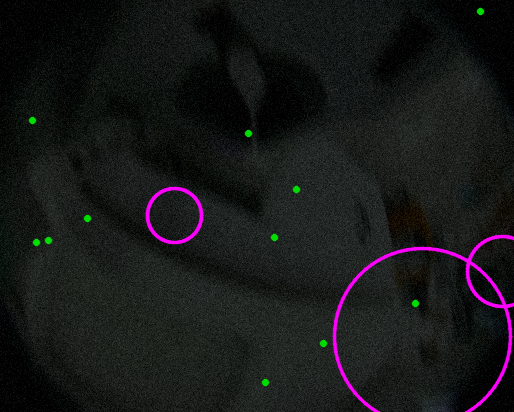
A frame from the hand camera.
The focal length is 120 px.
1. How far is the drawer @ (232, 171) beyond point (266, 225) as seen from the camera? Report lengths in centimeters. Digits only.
5.6
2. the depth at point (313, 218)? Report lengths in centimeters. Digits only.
22.7
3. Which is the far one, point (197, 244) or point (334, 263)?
point (334, 263)
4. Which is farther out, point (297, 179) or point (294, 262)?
point (297, 179)
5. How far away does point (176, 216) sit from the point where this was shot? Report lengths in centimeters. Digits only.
14.1
